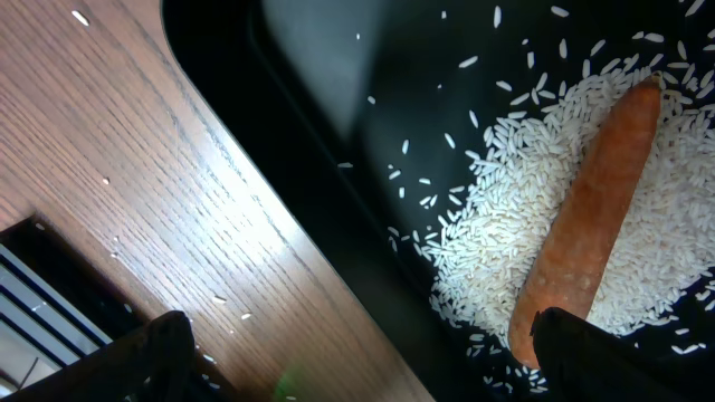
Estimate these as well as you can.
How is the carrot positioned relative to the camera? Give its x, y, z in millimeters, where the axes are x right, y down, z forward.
(82, 33, 146)
